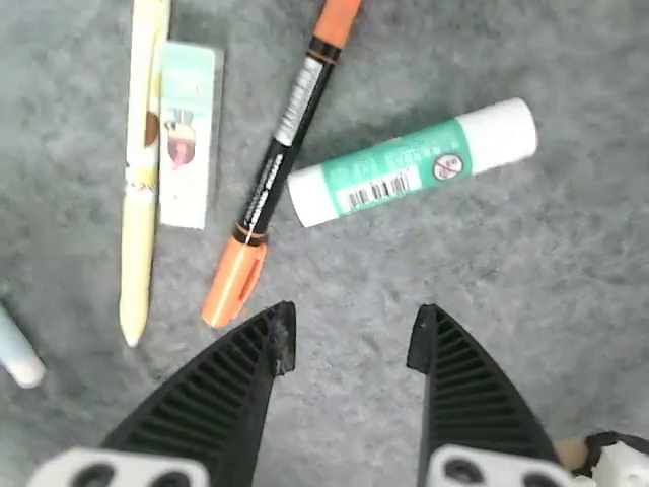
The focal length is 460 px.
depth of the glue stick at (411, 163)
14.8 cm
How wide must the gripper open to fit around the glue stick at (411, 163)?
1.8 cm
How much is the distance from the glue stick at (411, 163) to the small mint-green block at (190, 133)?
7.2 cm
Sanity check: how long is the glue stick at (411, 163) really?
8.1 cm
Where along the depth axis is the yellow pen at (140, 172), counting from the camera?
15.9 cm
